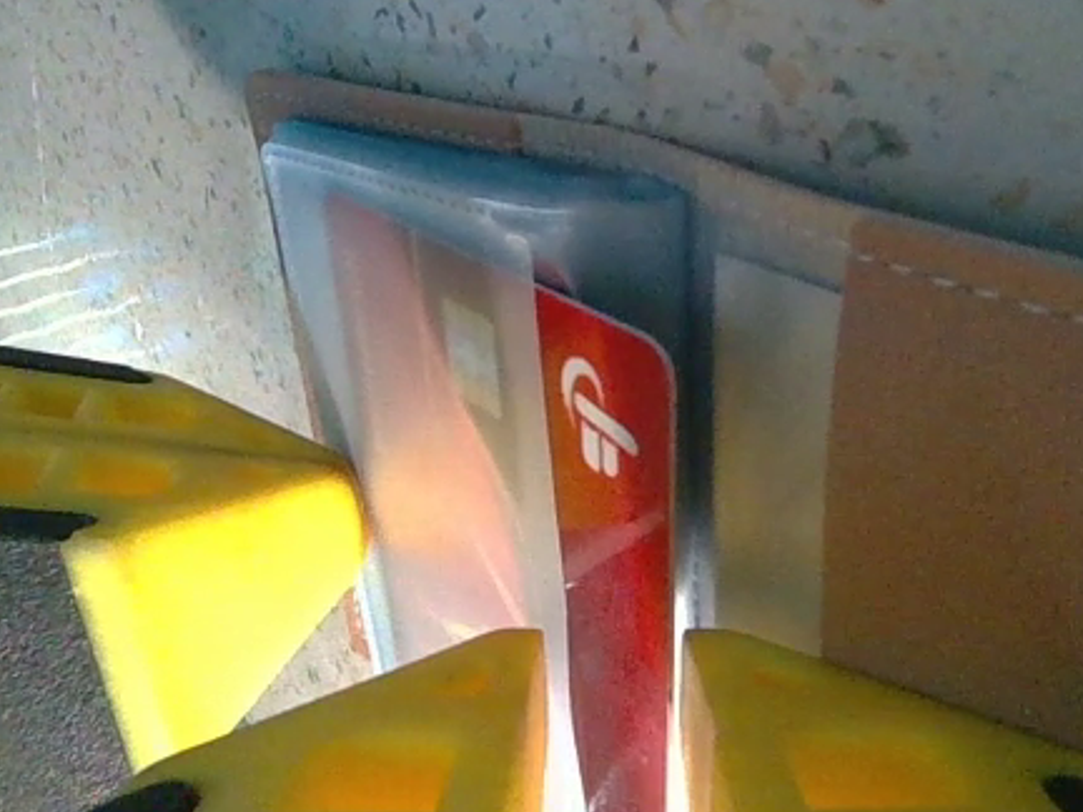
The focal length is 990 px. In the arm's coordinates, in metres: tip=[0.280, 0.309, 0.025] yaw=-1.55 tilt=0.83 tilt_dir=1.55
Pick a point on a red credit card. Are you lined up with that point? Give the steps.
Red credit card: at (607, 377)
Where the gripper would land if it went straight down: (616, 675)
Gap right in the image ≈ 0.001 m
Gap up in the image ≈ 0.032 m
Image right, in the arm's axes = (cos(yaw), sin(yaw)) = (cos(-1.55), sin(-1.55)) = (0.021, -1.000)
Image up, in the arm's axes = (-sin(yaw), cos(yaw)) = (1.000, 0.021)
Move = gap right × image right + gap up × image up = 0.001 × (0.021, -1.000) + 0.032 × (1.000, 0.021) = (0.032, 0.000) m
Target = tip + move = (0.280, 0.309) + (0.032, 0.000) = (0.312, 0.309) m
Length of the move = √(0.032² + 0.000²) = 0.032 m
Lined up (within 0.02 m)? 0.032 ≥ 0.02, so no
